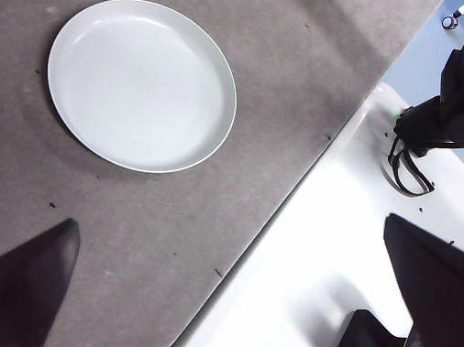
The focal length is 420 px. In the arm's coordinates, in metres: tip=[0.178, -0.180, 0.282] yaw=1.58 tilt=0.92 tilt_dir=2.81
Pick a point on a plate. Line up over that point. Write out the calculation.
Plate: at (145, 81)
Going straight down, the gripper lands at: (105, 305)
Offset right in the image ~ 0.008 m
Offset up in the image ~ 0.209 m
Image right, in the arm's axes = (cos(yaw), sin(yaw)) = (cos(1.58), sin(1.58)) = (-0.009, 1.000)
Image up, in the arm's axes = (-sin(yaw), cos(yaw)) = (-1.000, -0.009)
Move = offset right * image right + offset up * image up = 0.008 * (-0.009, 1.000) + 0.209 * (-1.000, -0.009) = (-0.209, 0.006) m
New position = tip + move = (0.178, -0.180) + (-0.209, 0.006) = (-0.031, -0.174) m
Distance to move = sqrt((-0.209)**2 + 0.006**2) = 0.209 m
Already lined up (within 0.02 m)? 0.209 >= 0.02, so no
